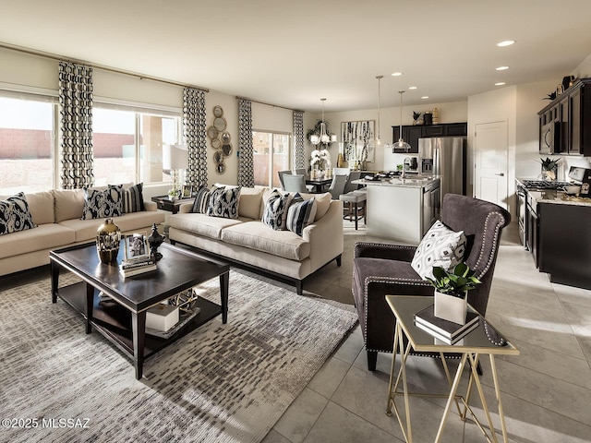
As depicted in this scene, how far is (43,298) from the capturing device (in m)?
3.00

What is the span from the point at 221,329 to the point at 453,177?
686cm

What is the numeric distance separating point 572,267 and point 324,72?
4076mm

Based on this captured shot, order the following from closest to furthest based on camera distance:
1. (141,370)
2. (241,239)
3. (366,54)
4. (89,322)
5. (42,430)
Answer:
(42,430), (141,370), (89,322), (241,239), (366,54)

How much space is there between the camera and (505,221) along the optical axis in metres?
1.84

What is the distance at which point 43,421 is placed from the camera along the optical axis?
1649 mm

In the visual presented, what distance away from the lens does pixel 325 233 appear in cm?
343

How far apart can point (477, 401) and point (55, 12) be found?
444cm

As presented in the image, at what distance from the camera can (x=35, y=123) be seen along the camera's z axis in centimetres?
445

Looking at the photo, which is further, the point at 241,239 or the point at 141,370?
the point at 241,239

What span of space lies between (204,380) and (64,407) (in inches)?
28.0

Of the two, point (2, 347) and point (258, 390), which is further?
point (2, 347)

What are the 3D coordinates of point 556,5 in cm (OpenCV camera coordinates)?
(228, -190, 290)

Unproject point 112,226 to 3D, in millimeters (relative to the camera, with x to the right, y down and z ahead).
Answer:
(-1442, 40, 2607)

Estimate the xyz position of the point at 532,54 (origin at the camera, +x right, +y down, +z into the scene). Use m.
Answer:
(3.11, -2.19, 4.35)

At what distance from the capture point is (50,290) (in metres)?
3.20

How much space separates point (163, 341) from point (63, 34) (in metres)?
3.54

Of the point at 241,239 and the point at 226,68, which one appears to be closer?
the point at 241,239

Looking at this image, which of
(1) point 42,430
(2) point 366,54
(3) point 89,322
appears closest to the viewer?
(1) point 42,430

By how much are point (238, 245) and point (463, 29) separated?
3.26 meters

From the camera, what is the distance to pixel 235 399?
181 cm

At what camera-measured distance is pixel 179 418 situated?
5.50 ft

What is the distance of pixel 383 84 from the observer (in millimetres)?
6031
